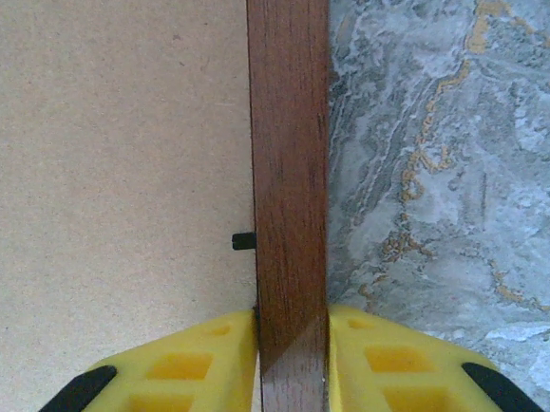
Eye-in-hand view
how far is the plain brown cardboard backing board at (x=115, y=146) in front of gripper along the direction its pointing
Round it. Answer in a sentence.
The forward distance from the fingertips along the gripper's axis to the plain brown cardboard backing board at (x=115, y=146) is 1 inch.
Is the plain brown cardboard backing board at (x=115, y=146) right of the gripper or left of it? Answer in a sentence.
The side of the gripper that the plain brown cardboard backing board at (x=115, y=146) is on is the left.
